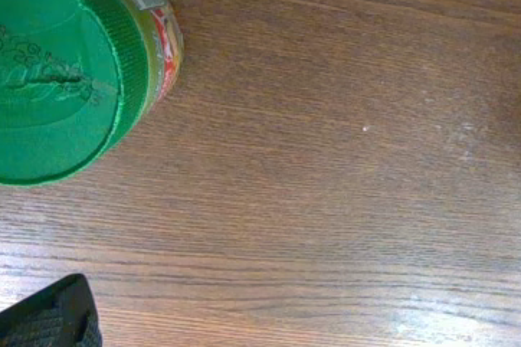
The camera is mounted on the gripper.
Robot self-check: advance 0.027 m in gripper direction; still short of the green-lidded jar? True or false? True.
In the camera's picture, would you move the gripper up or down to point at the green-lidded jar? up
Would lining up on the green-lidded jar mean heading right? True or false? False.
